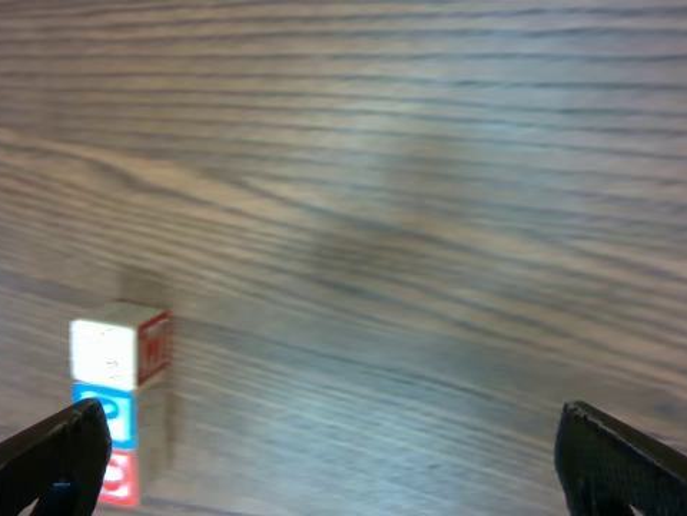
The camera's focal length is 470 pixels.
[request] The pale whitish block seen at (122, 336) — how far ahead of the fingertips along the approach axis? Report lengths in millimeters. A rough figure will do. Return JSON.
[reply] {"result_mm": 97}
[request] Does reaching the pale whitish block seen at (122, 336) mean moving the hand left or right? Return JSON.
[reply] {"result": "left"}
